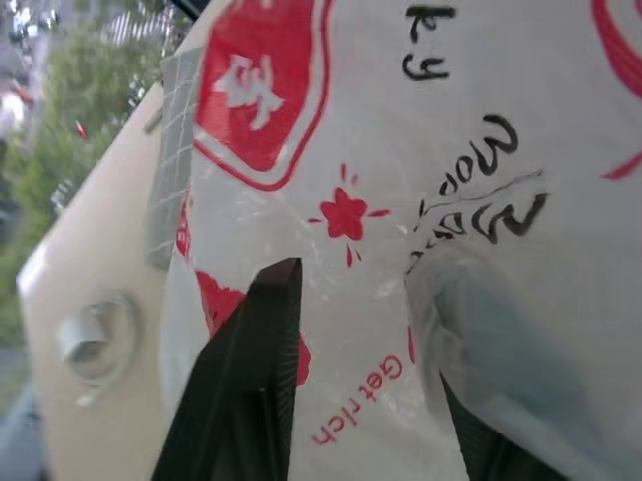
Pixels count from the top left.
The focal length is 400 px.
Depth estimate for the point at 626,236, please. 0.140 metres
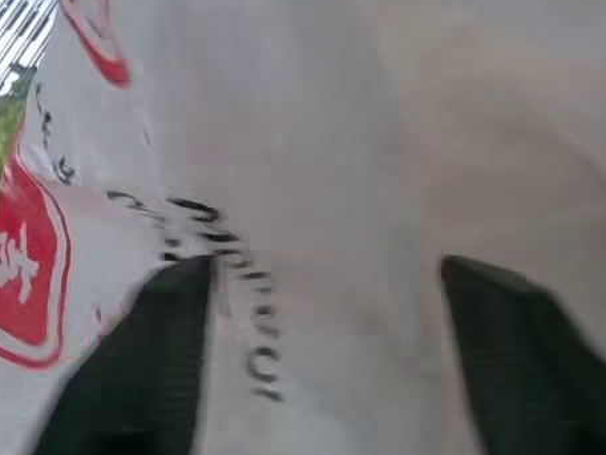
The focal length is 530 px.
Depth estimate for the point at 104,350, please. 0.082 metres
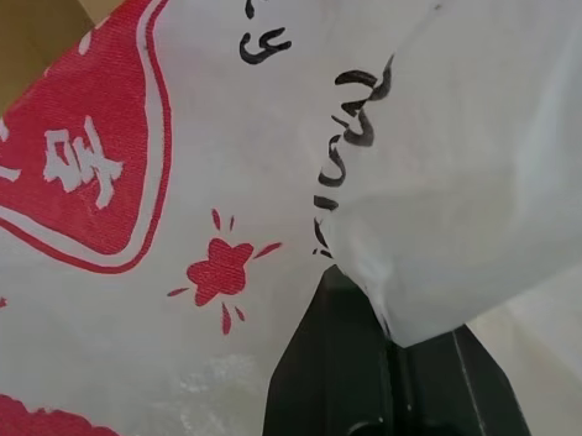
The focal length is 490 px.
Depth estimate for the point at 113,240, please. 0.135 metres
